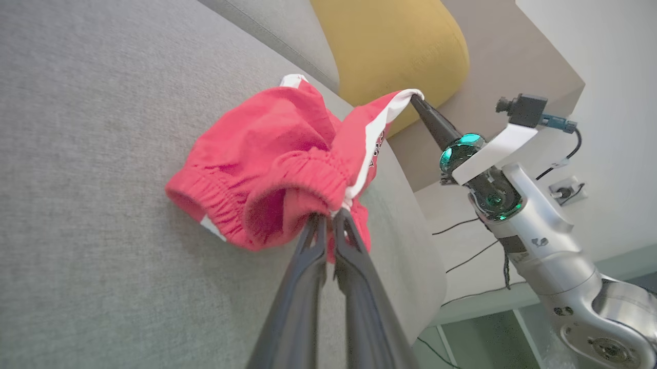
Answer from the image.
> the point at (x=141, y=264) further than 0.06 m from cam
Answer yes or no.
yes
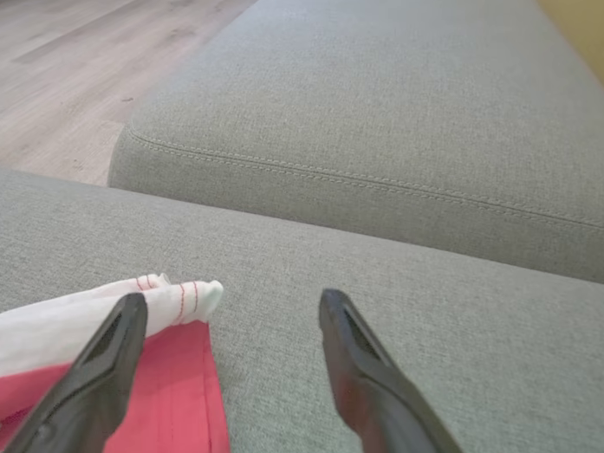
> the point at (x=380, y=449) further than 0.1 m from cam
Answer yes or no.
no
